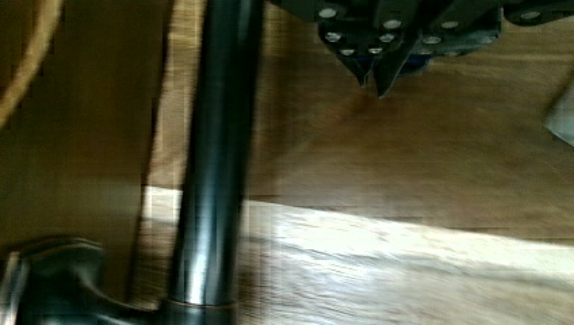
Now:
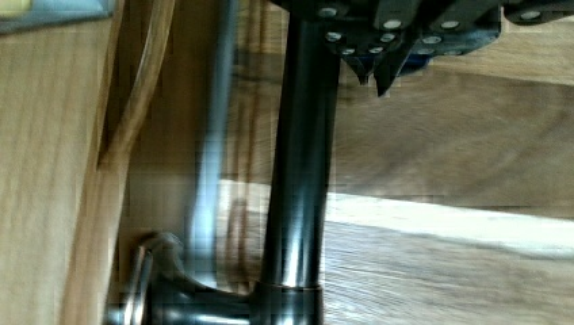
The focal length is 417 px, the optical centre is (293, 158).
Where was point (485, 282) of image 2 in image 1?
[264, 280]
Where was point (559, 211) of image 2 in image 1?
[353, 205]
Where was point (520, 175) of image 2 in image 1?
[312, 165]
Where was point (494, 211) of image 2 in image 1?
[280, 204]
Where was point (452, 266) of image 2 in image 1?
hidden
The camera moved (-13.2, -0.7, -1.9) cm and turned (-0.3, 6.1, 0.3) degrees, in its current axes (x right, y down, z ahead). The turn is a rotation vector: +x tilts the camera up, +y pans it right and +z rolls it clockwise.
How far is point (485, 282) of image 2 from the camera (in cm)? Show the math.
In image 1: (264, 280)
Lens distortion: small
Corrected for the turn = (264, 280) rotated by (0.3, -6.1, -0.3) degrees = (220, 279)
Shift in x = 220 - 485 = -265 px
Pixels from centre = 220 - 293 = -73 px
Depth = (focal length × move right - pixels from centre × move ahead) / shift = (417 × (-13.2) - (-73) × (-1.9)) / (-265) = (-5504.4 - 138.7) / (-265) = -5643.1 / (-265) = 21.3 cm
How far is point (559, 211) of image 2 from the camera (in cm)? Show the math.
In image 1: (353, 205)
Lens distortion: small
Corrected for the turn = (353, 205) rotated by (0.3, -6.1, -0.3) degrees = (308, 202)
Shift in x = 308 - 559 = -251 px
Pixels from centre = 308 - 293 = 15 px
Depth = (focal length × move right - pixels from centre × move ahead) / shift = (417 × (-13.2) - 15 × (-1.9)) / (-251) = (-5504.4 - (-28.5)) / (-251) = -5475.9 / (-251) = 21.8 cm
